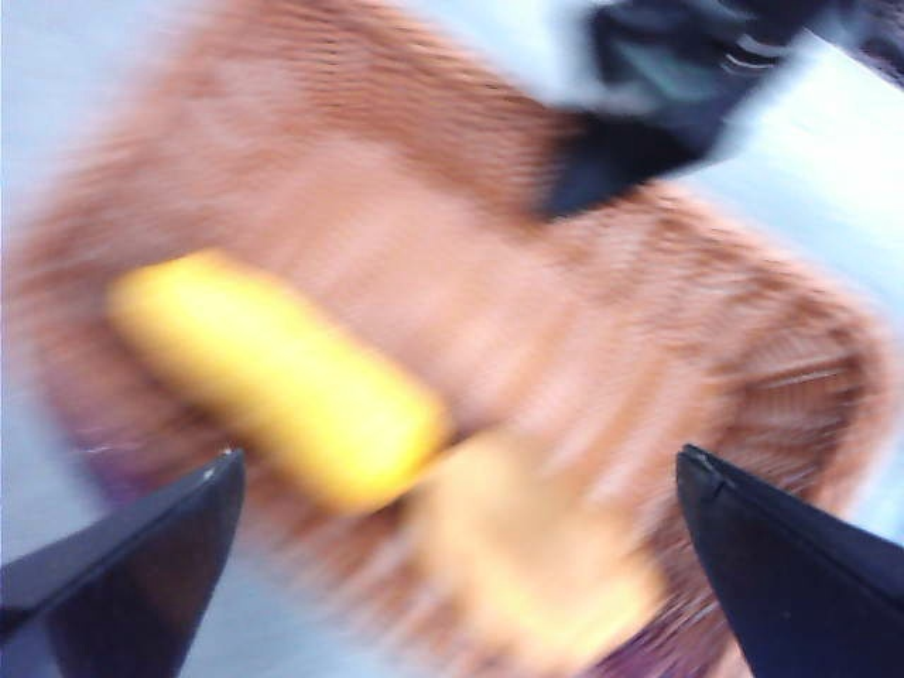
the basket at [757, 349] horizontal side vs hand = Right
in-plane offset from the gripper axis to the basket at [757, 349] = Right: 13.1 cm / down: 3.3 cm
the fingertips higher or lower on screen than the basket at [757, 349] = Lower
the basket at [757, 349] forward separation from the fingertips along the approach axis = 15.2 cm
